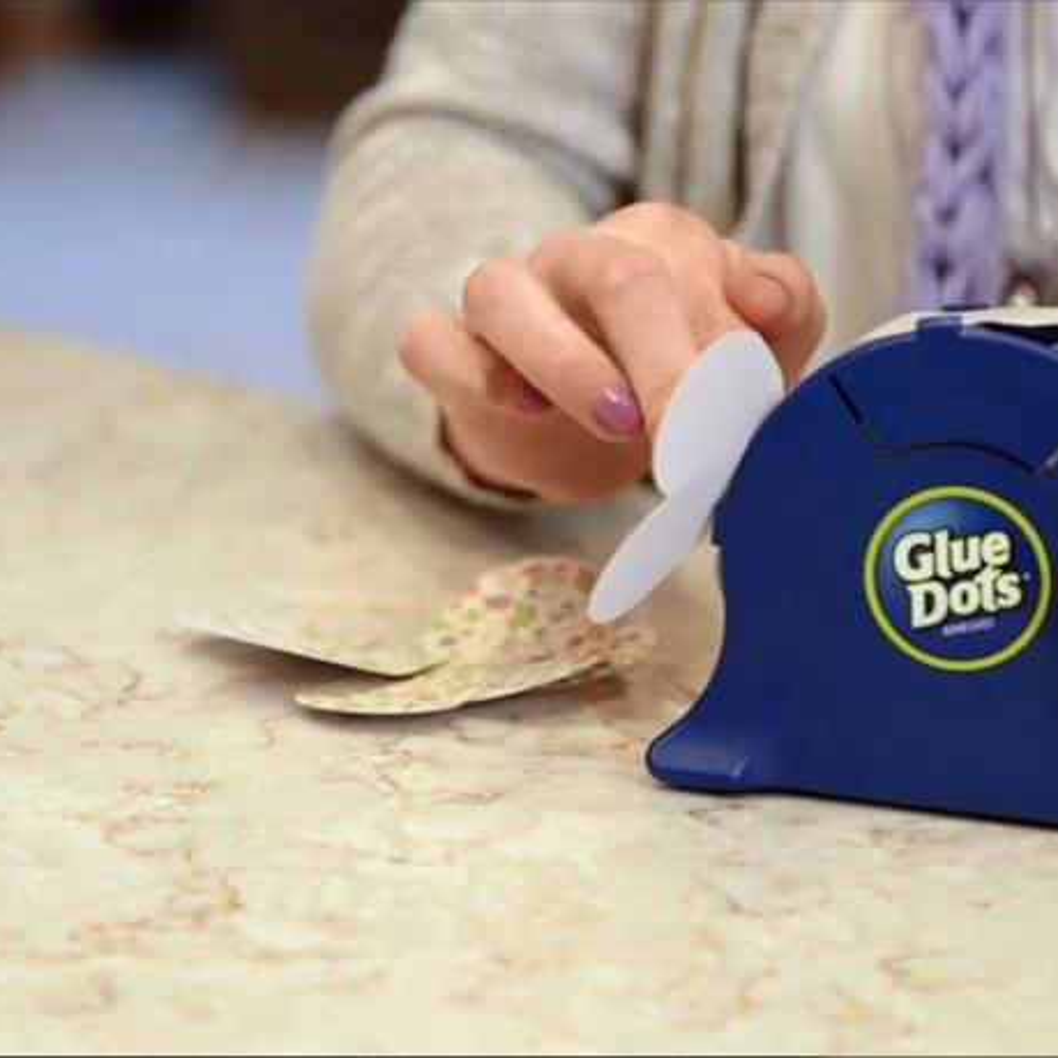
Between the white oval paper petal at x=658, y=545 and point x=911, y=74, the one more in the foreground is the white oval paper petal at x=658, y=545.
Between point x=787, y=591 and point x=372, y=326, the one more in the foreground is point x=787, y=591.
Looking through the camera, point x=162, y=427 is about 116.5 cm away.
